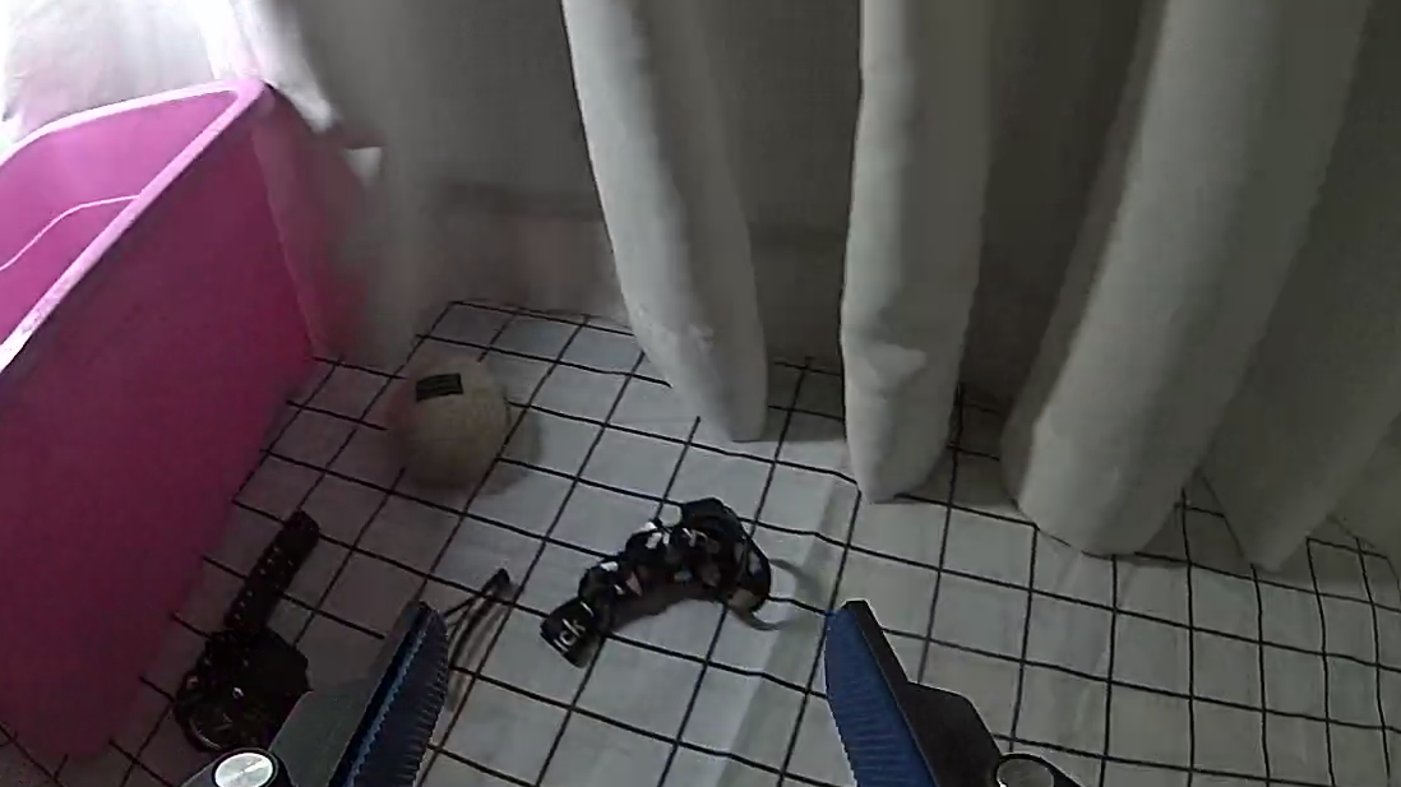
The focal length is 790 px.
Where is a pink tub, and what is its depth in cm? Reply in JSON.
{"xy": [54, 389], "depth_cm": 25.1}
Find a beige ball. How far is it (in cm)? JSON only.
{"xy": [451, 424], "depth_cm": 38.6}
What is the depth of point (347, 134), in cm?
37.1
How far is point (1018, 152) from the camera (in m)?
0.309
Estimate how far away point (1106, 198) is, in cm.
24.8
